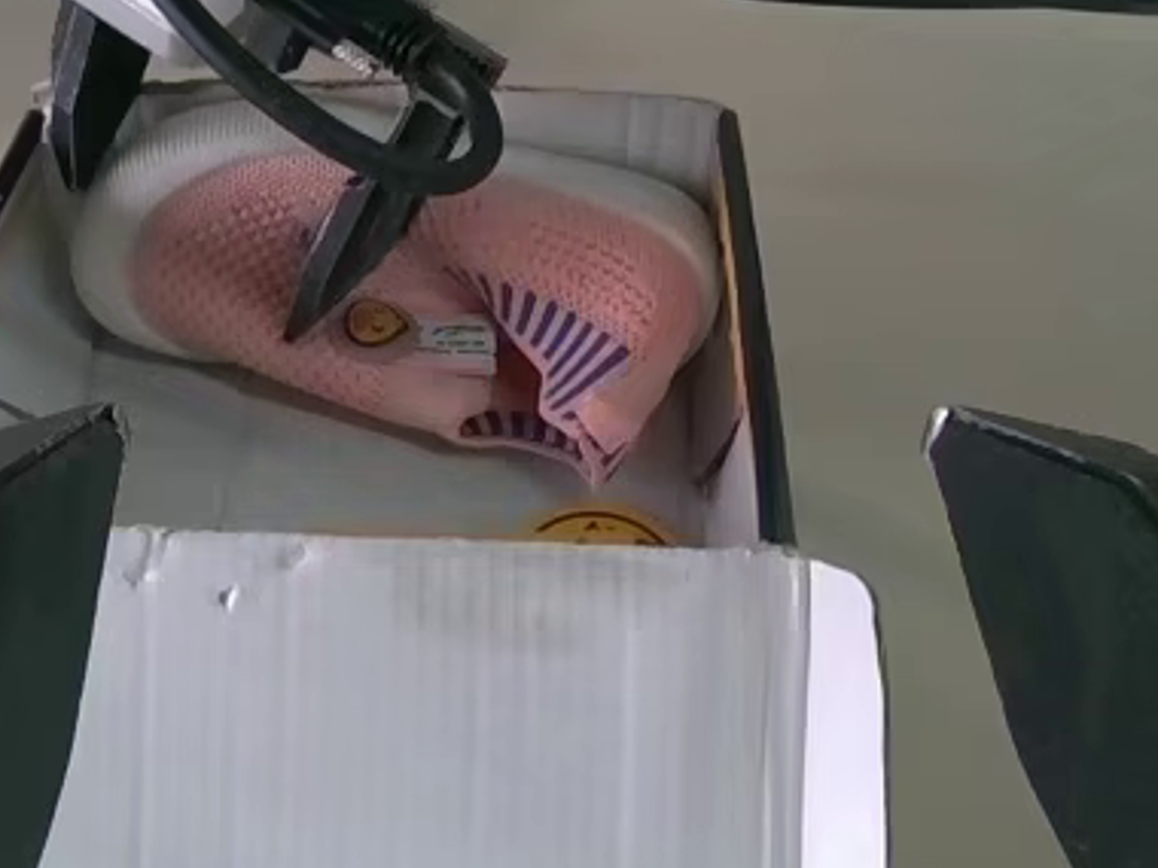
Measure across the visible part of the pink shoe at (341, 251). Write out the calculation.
Actual size ≈ 14.7 cm
Edges: (99, 185), (696, 349)
Size in pixels = √((696 - 99)² + (349 - 185)²) = 619 px
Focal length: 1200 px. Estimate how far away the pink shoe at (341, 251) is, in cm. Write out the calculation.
Depth = focal length × actual size / size in pixels = 1200 × 14.7 / 619 = 28.5 cm
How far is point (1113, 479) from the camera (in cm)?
7.8
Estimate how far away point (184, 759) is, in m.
0.213
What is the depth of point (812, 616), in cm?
19.8
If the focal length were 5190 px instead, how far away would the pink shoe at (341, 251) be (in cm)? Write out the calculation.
Depth = focal length × actual size / size in pixels = 5190 × 14.7 / 619 = 123.3 cm
